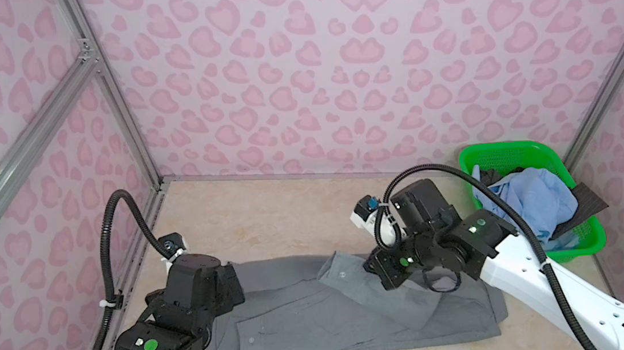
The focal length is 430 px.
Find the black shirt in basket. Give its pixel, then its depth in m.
(588, 204), 1.009 m
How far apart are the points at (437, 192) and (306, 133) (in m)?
0.62
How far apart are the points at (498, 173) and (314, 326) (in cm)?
60.9
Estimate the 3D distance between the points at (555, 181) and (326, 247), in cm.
58.5
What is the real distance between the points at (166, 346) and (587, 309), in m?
0.47
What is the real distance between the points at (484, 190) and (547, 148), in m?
0.70
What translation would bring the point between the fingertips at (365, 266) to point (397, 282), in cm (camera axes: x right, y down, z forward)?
4.4, 1.3, -9.9
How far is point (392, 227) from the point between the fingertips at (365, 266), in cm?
12.7
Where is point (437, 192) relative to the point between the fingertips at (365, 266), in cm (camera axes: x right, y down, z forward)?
8.9, -12.8, -17.4
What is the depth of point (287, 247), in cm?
107.6
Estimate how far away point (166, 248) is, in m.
0.61
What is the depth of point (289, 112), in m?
1.10
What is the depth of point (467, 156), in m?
1.17
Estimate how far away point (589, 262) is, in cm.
104.8
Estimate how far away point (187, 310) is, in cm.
53.0
